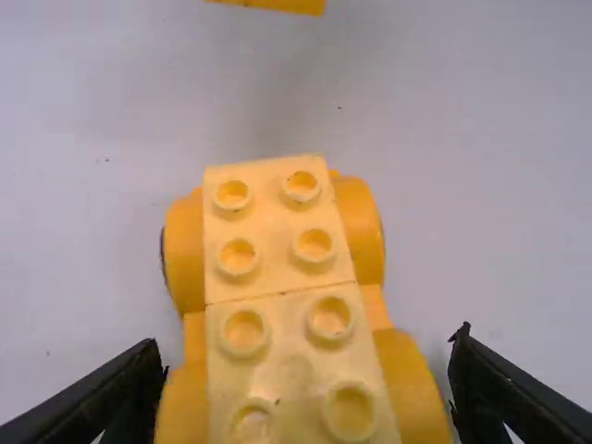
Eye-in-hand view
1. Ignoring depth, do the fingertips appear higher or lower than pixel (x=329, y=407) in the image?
The fingertips are higher in the image.
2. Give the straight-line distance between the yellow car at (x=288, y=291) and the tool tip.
About 0.031 meters straight-line.
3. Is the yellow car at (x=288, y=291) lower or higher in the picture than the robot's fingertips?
The yellow car at (x=288, y=291) is higher in the picture.
